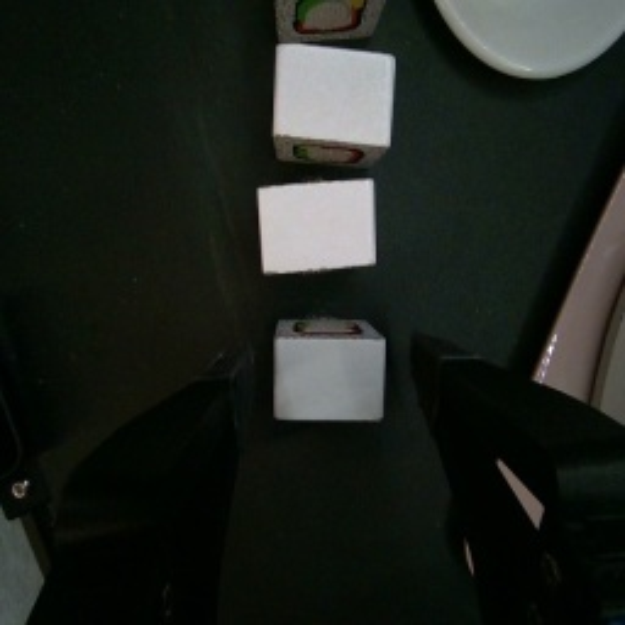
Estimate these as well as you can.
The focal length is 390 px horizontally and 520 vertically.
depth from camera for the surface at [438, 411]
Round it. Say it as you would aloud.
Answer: Twelve centimetres
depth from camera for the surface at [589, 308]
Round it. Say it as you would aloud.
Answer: Sixteen centimetres
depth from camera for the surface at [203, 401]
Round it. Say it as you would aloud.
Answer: Ten centimetres
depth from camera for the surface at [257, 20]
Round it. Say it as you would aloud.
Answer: Fifteen centimetres
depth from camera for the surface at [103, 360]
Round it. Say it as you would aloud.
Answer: Sixteen centimetres
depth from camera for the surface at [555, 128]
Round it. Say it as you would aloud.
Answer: Seventeen centimetres
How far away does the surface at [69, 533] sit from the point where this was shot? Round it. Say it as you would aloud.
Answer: Seven centimetres
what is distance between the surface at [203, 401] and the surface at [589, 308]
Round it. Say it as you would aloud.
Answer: Sixteen centimetres
